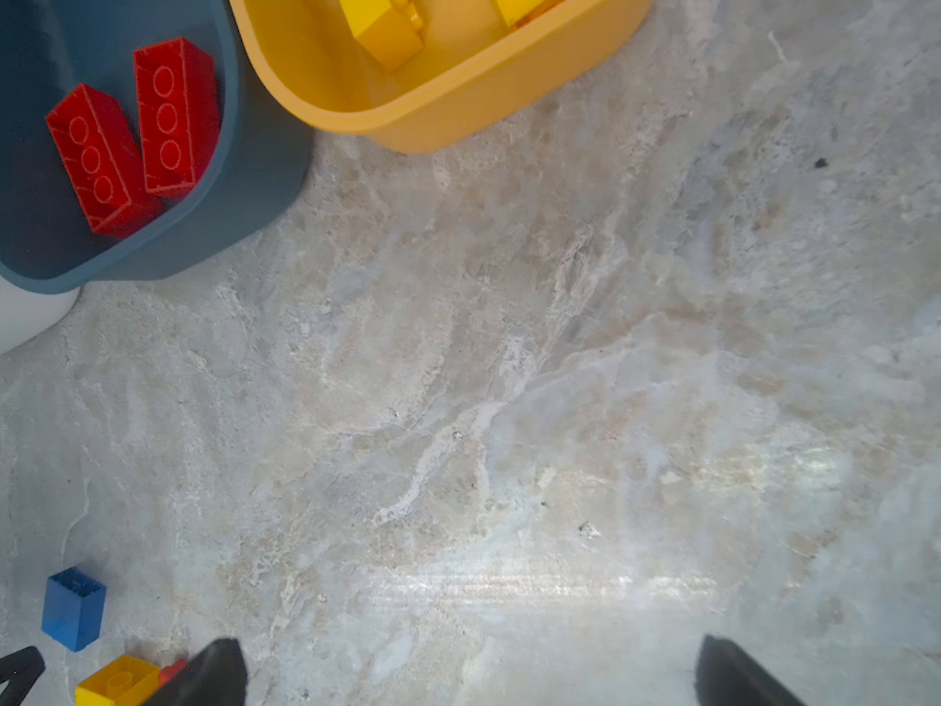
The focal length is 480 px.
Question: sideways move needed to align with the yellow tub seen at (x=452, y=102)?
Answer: left by 0.5 cm

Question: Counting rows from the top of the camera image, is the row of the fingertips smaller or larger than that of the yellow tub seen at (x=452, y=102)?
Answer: larger

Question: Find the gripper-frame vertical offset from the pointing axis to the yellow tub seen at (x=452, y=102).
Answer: up by 9.6 cm

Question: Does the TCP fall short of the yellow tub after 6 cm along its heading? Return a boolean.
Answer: true

